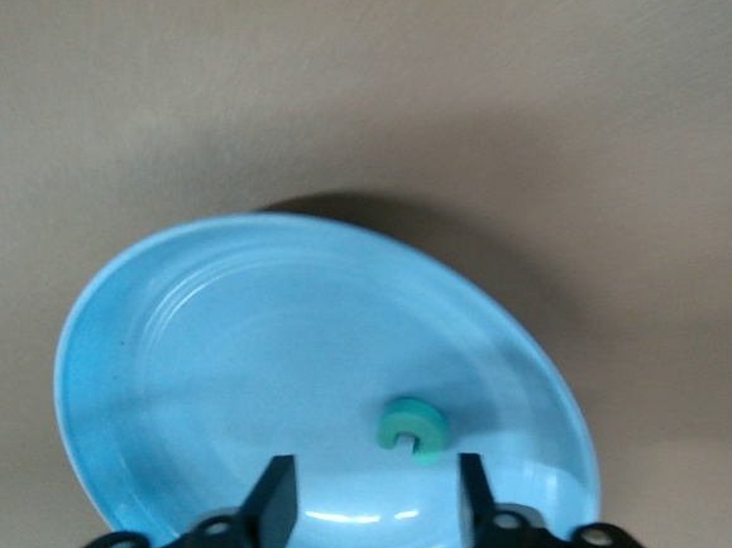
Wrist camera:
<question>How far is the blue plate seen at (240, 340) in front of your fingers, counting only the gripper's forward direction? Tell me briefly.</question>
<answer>It's 2.0 cm.</answer>
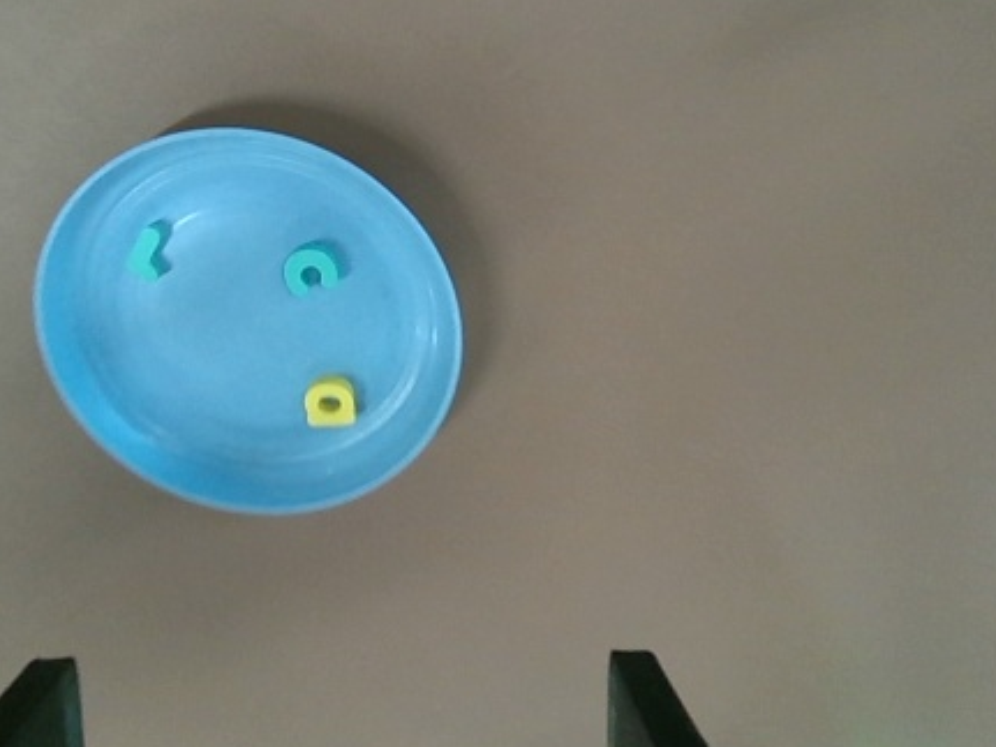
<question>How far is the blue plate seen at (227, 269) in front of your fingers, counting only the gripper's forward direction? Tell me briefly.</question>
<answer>It's 26.3 cm.</answer>
